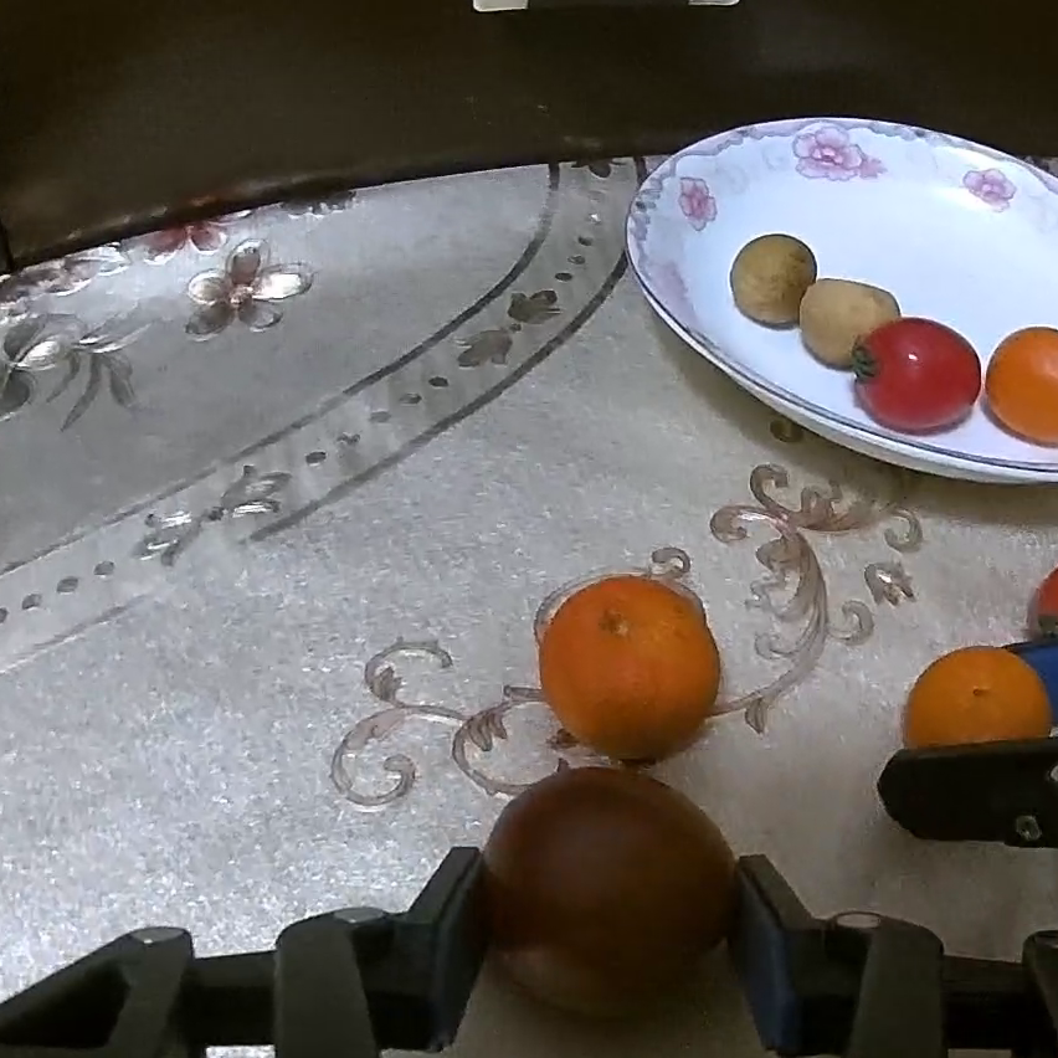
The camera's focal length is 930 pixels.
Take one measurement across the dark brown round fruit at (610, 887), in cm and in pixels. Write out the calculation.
Actual span ≈ 3.8 cm
Edges: (606, 768), (615, 1019)
Apparent span = √((615 - 606)² + (1019 - 768)²) = 251 px
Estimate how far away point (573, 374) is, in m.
0.249
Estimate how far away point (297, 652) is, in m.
0.194
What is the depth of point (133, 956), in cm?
8.4
